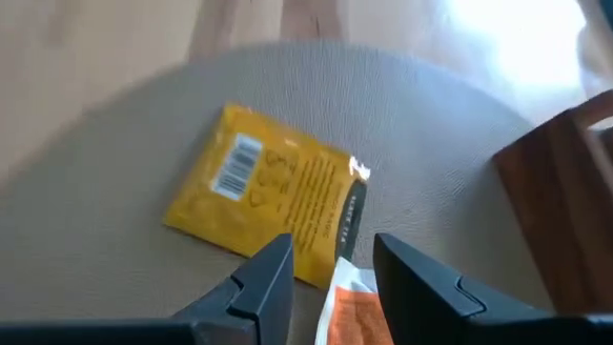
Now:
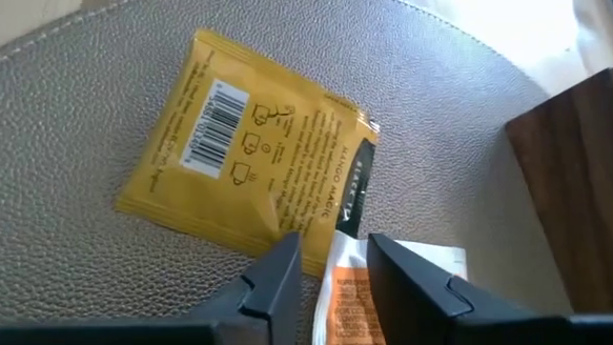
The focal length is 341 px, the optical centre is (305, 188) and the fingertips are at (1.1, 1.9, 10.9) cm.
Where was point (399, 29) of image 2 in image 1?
[396, 84]
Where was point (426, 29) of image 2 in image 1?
[420, 81]
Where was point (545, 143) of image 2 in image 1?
[528, 169]
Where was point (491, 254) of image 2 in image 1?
[479, 271]
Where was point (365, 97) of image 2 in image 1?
[360, 146]
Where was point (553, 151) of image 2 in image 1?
[534, 179]
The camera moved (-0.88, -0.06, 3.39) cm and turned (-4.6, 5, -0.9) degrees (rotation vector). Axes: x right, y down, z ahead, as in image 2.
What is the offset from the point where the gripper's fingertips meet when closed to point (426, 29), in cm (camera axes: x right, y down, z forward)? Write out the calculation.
In image 1: (420, 81)
Lens distortion: small
With the camera's turn undone = (420, 81) rotated by (4.6, -5, 0.9) degrees = (392, 55)
Shift in x = 392 - 426 = -34 px
Pixels from centre = 392 - 305 = 87 px
Depth = (focal length × move right - pixels from centre × move ahead) / shift = (341 × (-0.88) - 87 × 3.39) / (-34) = (-300.08 - 294.93) / (-34) = -595.01 / (-34) = 17.5 cm
Right of the camera = (x - centre x) × depth / focal length = (426 - 305) × 17.5 / 341 = 6.2 cm
Down from the camera = (y - centre y) × depth / focal length = (29 - 188) × 17.5 / 341 = -8.2 cm
From the fingertips = (right, down, depth) - fingertips = (6.2, -8.2, 17.5) - (1.1, 1.9, 10.9) = (5.1, -10.1, 6.6) cm
Between the fingers? no
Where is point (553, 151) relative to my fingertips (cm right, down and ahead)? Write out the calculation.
In image 1: (534, 179)
Lens distortion: small
With the camera's turn undone = (534, 179) rotated by (4.6, -5, 0.9) degrees = (494, 156)
Shift in x = 494 - 553 = -59 px
Pixels from centre = 494 - 305 = 189 px
Depth = (focal length × move right - pixels from centre × move ahead) / shift = (341 × (-0.88) - 189 × 3.39) / (-59) = (-300.08 - 640.71) / (-59) = -940.79 / (-59) = 15.9 cm
Right of the camera = (x - centre x) × depth / focal length = (553 - 305) × 15.9 / 341 = 11.6 cm
Down from the camera = (y - centre y) × depth / focal length = (151 - 188) × 15.9 / 341 = -1.7 cm
From the fingertips = (right, down, depth) - fingertips = (11.6, -1.7, 15.9) - (1.1, 1.9, 10.9) = (10.5, -3.6, 5.0) cm
Between the fingers? no
